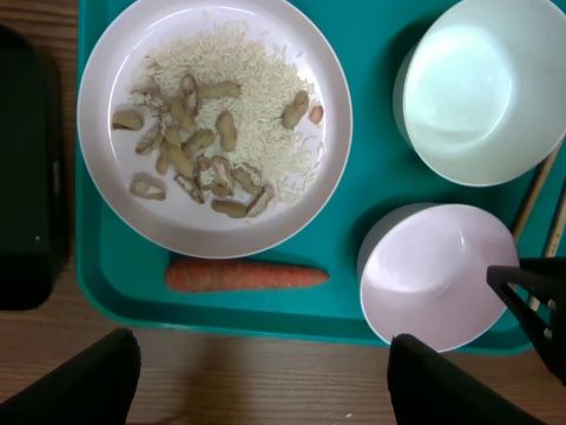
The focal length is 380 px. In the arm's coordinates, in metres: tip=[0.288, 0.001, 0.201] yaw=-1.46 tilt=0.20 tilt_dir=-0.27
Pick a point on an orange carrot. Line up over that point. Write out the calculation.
Orange carrot: pixel (195, 275)
Where the gripper would land: (243, 189)
Gap right in the image: about -0.037 m
Gap up in the image: about -0.062 m
Image right, in the arm's axes = (cos(yaw), sin(yaw)) = (cos(-1.46), sin(-1.46)) = (0.111, -0.994)
Image up, in the arm's axes = (-sin(yaw), cos(yaw)) = (0.994, 0.111)
Move = gap right * image right + gap up * image up = -0.037 * (0.111, -0.994) + (-0.062) * (0.994, 0.111) = (-0.066, 0.030) m
Goal = tip + move = (0.288, 0.001) + (-0.066, 0.030) = (0.222, 0.031) m
Distance to move = sqrt((-0.066)^2 + 0.030^2) = 0.072 m
Lined up already (within 0.02 m)? 0.072 >= 0.02, so no
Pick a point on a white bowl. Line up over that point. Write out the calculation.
White bowl: pixel (433, 246)
Where the gripper would land: (243, 189)
Gap right in the image: about 0.155 m
Gap up in the image: about -0.049 m
Image right, in the arm's axes = (cos(yaw), sin(yaw)) = (cos(-1.46), sin(-1.46)) = (0.111, -0.994)
Image up, in the arm's axes = (-sin(yaw), cos(yaw)) = (0.994, 0.111)
Move = gap right * image right + gap up * image up = 0.155 * (0.111, -0.994) + (-0.049) * (0.994, 0.111) = (-0.032, -0.160) m
Goal = tip + move = (0.288, 0.001) + (-0.032, -0.160) = (0.256, -0.159) m
Distance to move = sqrt((-0.032)^2 + (-0.160)^2) = 0.163 m
Lined up already (within 0.02 m)? 0.163 >= 0.02, so no
